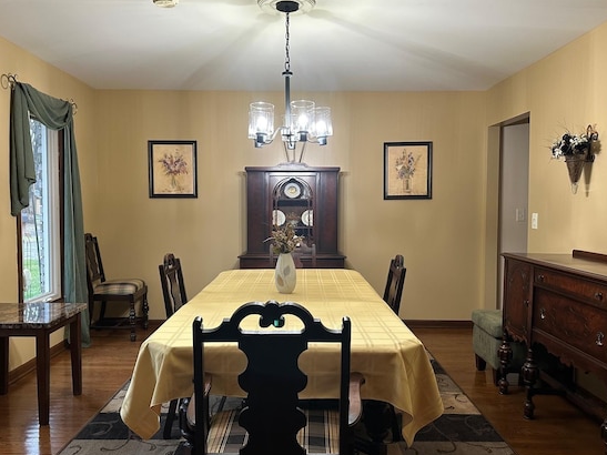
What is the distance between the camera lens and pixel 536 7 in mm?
2882

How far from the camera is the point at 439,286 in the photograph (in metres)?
5.22

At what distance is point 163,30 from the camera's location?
10.8ft

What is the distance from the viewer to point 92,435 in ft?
9.13

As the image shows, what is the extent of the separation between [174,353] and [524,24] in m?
2.86

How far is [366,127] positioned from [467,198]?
1.25 metres

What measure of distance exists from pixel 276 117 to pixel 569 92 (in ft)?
8.65

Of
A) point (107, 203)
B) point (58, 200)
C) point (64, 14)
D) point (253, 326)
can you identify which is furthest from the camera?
point (107, 203)

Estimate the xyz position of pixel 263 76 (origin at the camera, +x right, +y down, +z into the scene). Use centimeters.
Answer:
(-36, -135, 450)

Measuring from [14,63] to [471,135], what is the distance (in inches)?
160

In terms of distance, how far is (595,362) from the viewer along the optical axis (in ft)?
7.73

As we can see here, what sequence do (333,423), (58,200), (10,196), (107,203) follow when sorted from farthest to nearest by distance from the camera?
(107,203)
(58,200)
(10,196)
(333,423)

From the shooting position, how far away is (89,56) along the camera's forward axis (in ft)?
12.6

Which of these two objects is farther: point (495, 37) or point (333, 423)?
point (495, 37)

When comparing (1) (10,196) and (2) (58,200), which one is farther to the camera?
(2) (58,200)

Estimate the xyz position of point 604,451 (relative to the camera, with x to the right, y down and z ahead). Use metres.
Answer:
(1.57, 1.16, 2.67)

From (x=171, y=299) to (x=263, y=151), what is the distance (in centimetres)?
250

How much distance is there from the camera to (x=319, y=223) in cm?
490

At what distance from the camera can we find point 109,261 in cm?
517

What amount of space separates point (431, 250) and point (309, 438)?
146 inches

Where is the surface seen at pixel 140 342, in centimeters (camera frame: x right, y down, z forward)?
(-150, 105, 465)

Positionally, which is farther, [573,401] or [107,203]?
[107,203]

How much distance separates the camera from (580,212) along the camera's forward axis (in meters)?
3.35
